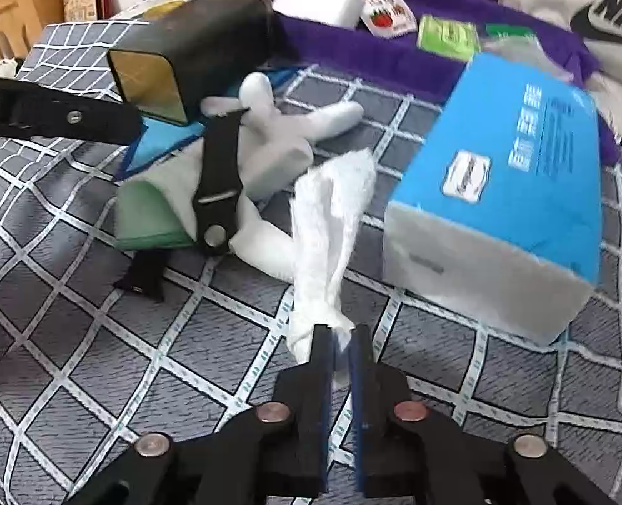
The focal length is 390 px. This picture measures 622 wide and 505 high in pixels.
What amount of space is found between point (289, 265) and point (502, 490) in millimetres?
125

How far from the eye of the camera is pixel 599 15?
0.267m

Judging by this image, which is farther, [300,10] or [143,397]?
[300,10]

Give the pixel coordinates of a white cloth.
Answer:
(329, 213)

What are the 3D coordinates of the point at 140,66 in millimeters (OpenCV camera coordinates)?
(-123, -130, 232)

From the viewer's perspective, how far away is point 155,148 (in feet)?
0.813

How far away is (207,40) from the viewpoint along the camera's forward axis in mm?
235

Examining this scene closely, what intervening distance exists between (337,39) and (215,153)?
5.90 inches

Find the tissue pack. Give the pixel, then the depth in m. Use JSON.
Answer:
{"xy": [507, 182], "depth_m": 0.135}

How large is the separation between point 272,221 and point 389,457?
0.148 meters

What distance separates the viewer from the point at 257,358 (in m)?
0.161

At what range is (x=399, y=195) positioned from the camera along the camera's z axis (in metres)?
0.140

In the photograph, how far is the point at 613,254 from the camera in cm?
17.6

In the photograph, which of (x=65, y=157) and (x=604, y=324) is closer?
(x=604, y=324)

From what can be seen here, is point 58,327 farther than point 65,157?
No

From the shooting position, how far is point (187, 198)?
0.608 feet

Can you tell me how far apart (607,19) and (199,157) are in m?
0.430

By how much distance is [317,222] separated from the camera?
14.8 cm

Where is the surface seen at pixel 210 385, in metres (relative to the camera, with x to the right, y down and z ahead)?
(-0.044, 0.057, 0.156)
